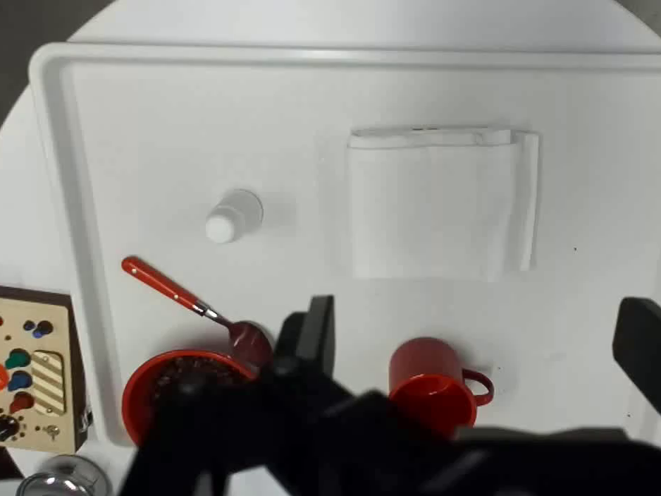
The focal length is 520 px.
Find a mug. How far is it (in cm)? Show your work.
Position in the image: (433, 396)
Edges: (393, 354), (476, 416)
Apparent size = √((476 - 393)² + (416 - 354)²) = 104 px
Physical size ≈ 10.8 cm
Distance from the camera = focal length × physical size / apparent size = 520 × 10.8 / 104 = 54.0 cm
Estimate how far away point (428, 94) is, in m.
0.482
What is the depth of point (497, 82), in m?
0.478
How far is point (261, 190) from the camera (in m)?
0.519
